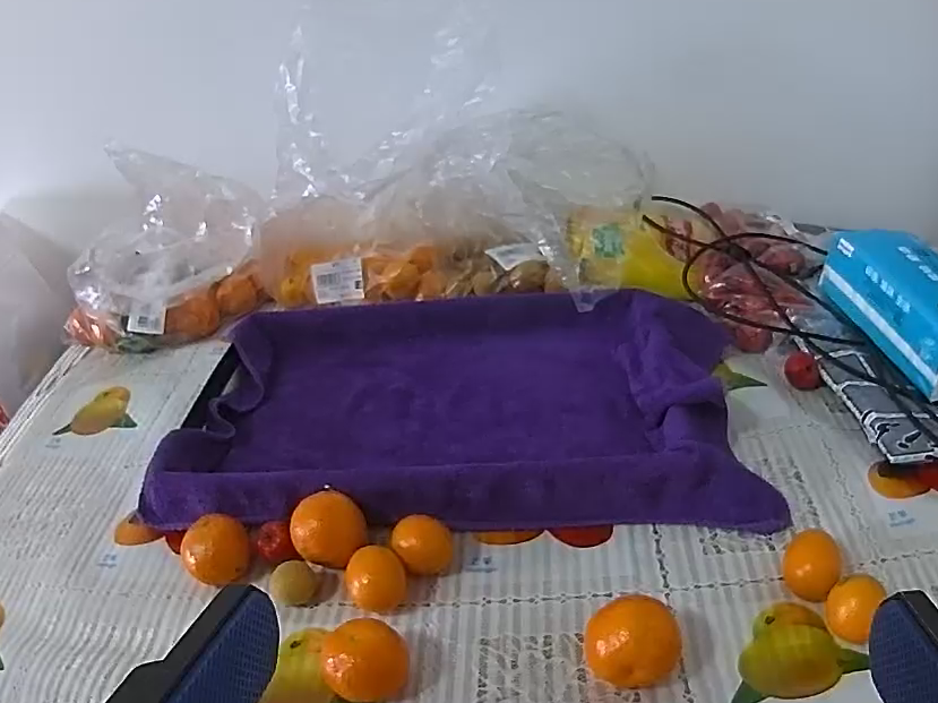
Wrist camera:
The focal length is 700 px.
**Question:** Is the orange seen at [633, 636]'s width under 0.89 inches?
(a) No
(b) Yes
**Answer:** a

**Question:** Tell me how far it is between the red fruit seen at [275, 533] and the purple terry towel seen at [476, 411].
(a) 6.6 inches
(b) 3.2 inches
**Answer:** a

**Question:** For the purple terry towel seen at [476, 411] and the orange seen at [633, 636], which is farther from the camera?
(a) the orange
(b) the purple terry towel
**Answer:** b

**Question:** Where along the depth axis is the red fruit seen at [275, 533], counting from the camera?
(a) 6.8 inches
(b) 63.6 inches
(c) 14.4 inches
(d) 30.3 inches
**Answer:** c

